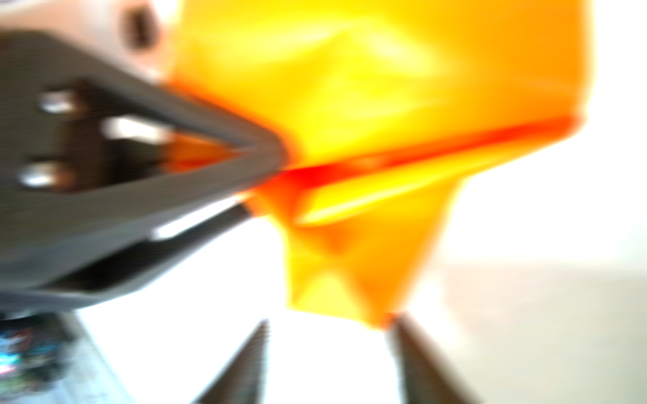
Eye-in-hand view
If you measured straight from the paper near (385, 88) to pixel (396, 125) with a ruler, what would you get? 1.0 cm
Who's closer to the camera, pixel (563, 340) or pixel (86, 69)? Pixel (86, 69)
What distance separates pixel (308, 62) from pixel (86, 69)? 6.8 cm
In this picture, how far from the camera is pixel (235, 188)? 7.7 cm
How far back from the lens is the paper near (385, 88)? 6.4 cm
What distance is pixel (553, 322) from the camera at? 10.0 cm
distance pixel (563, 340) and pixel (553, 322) 0.7 cm
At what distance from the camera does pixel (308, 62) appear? 6.9 cm
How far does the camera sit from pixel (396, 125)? 6.8 cm
